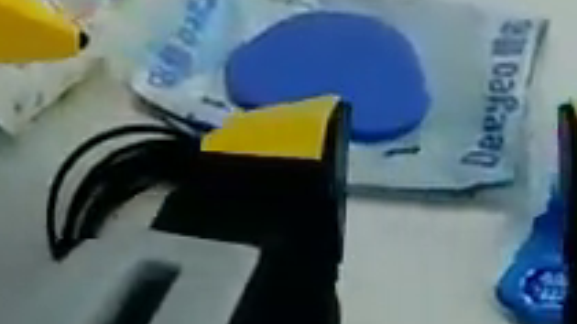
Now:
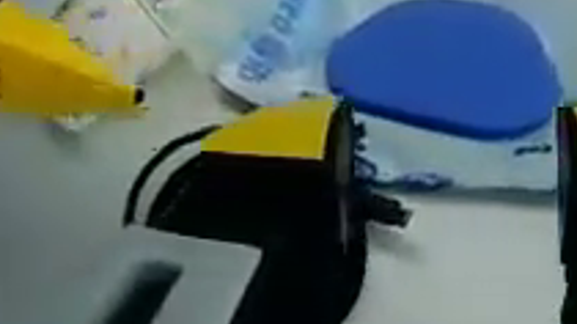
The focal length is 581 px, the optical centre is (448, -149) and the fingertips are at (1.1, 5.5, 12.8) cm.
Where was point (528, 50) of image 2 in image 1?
[405, 61]
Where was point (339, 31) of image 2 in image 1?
[237, 43]
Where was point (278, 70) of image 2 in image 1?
[182, 77]
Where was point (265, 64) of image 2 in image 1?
[172, 72]
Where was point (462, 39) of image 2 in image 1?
[346, 50]
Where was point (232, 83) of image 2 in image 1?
[143, 89]
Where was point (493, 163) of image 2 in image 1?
[365, 163]
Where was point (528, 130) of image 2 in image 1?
[401, 133]
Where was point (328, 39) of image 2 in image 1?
[227, 50]
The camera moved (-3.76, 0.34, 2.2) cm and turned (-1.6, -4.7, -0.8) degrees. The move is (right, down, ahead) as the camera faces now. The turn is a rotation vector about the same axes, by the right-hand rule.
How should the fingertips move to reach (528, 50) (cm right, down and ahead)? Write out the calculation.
Match in image 1: (405, 61)
Lens distortion: too large to triangulate
Depth ≈ 25.7 cm
Right of the camera ≈ 3.7 cm
Down from the camera ≈ 9.3 cm
From the fingertips = (right, down, depth) - fingertips = (3.7, 9.3, 25.7) - (1.1, 5.5, 12.8) = (2.6, 3.8, 12.9) cm
If I closed now, would that point be between the fingertips? no
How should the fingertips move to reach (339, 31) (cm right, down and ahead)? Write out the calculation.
Match in image 1: (237, 43)
Lens distortion: too large to triangulate
Depth ≈ 28.7 cm
Right of the camera ≈ -5.6 cm
Down from the camera ≈ 9.3 cm
From the fingertips = (right, down, depth) - fingertips = (-5.6, 9.3, 28.7) - (1.1, 5.5, 12.8) = (-6.7, 3.8, 15.9) cm
If I closed now, would that point be between the fingertips? no
